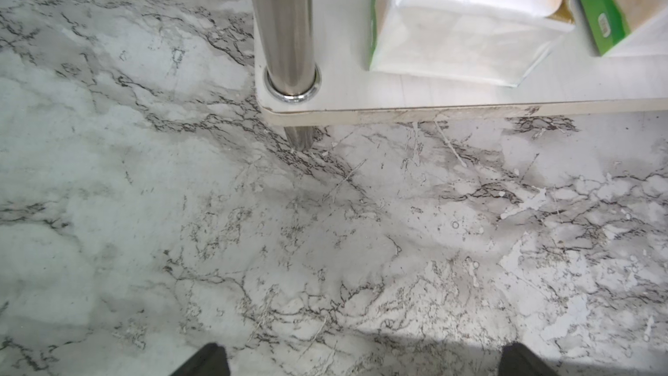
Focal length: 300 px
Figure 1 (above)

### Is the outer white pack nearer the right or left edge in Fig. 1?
right

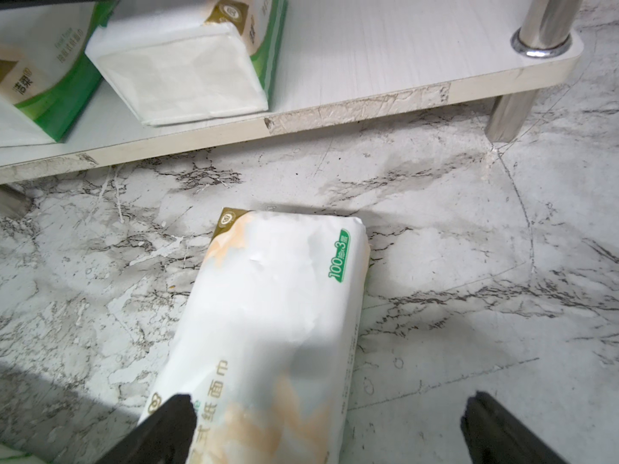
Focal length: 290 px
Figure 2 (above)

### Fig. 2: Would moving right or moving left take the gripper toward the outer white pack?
left

